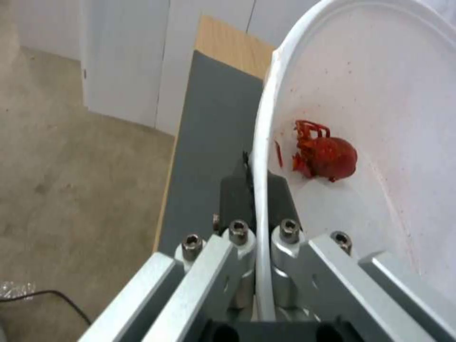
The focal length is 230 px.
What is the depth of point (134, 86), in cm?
135.3
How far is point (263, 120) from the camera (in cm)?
11.5
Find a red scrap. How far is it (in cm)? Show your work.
Pixel: (326, 154)
Edge pixels: (298, 147), (357, 157)
Size in pixels = √((357 − 298)² + (157 − 147)²) = 60 px
True size ≈ 5.2 cm
Distance = focal length × true size ÷ size in pixels = 230 × 5.2 ÷ 60 = 19.9 cm
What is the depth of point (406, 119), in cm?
20.3
